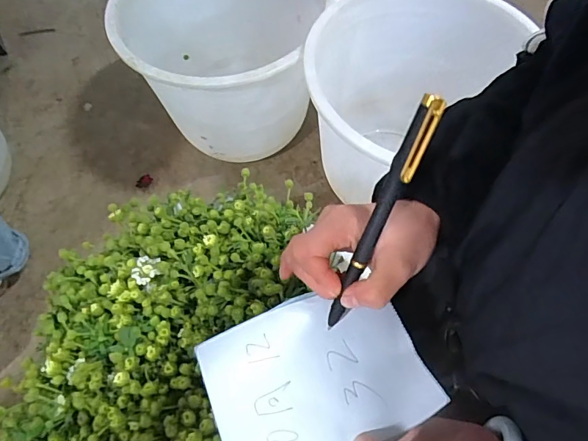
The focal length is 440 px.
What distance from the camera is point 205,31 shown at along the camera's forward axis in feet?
4.977

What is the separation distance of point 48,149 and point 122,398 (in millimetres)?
1559

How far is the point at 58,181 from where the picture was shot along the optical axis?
1654mm

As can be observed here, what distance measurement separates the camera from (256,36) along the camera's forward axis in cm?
159.1

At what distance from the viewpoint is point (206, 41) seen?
1559mm

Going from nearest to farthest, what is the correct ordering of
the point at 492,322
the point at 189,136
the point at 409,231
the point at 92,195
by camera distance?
the point at 492,322
the point at 409,231
the point at 189,136
the point at 92,195

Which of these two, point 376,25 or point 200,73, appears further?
point 200,73

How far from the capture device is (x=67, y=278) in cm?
59.8

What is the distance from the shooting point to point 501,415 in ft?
0.949

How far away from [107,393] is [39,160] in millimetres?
1500

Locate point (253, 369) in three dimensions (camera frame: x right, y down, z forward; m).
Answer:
(-0.027, 0.099, 0.293)

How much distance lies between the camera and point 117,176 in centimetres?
165.2

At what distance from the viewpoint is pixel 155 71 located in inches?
43.14

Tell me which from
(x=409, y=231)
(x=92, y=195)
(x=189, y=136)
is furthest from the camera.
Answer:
(x=92, y=195)

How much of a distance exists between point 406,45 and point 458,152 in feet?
3.798

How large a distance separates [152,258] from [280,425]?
362 millimetres

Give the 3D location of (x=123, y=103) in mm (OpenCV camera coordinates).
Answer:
(-702, -485, 1796)

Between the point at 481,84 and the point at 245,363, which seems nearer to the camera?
the point at 245,363

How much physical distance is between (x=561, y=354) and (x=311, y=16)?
59.73 inches

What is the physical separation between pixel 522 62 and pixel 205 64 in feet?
4.786

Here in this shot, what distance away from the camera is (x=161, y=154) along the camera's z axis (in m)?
1.650

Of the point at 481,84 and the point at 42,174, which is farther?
the point at 42,174

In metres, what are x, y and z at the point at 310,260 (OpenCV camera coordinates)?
(0.010, 0.024, 0.269)
